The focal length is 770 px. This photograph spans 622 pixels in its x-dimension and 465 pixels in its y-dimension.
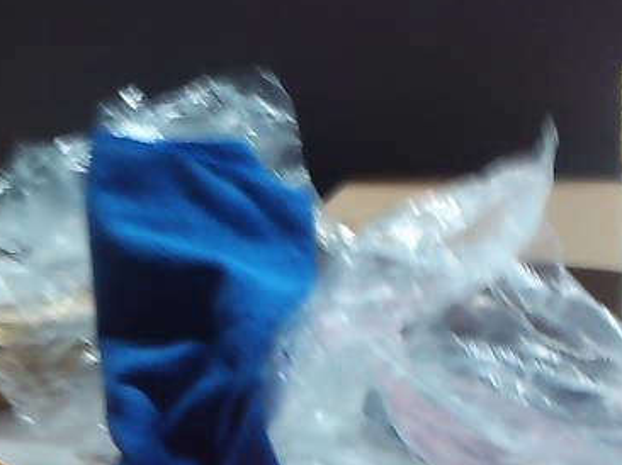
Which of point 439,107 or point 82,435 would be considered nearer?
point 82,435

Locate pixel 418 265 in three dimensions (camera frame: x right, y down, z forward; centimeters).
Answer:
(4.6, 1.4, 33.5)

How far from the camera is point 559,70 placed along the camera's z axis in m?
0.698

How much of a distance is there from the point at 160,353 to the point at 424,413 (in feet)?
0.492

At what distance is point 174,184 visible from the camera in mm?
501

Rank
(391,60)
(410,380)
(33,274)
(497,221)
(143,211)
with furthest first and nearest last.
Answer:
(391,60), (33,274), (143,211), (410,380), (497,221)

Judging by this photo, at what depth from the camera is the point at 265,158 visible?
1.961 ft

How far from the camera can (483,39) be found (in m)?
0.698

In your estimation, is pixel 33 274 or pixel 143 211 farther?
pixel 33 274

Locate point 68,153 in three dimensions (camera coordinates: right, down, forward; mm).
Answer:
(-191, -62, 601)

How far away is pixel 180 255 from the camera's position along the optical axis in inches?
17.89

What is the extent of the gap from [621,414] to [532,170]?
0.137 m

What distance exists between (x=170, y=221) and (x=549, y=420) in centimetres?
24.7

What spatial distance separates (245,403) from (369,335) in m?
0.087

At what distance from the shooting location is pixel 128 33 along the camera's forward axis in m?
0.748

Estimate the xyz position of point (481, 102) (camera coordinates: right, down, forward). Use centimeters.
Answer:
(15.9, -12.1, 72.0)

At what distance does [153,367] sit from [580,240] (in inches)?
12.57

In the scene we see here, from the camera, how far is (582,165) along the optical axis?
729mm

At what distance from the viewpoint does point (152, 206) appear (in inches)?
19.30

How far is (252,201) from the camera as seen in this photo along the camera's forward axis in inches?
20.26

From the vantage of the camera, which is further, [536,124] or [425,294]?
[536,124]

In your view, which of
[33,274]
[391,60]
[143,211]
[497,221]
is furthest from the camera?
[391,60]

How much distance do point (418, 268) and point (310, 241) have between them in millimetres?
189
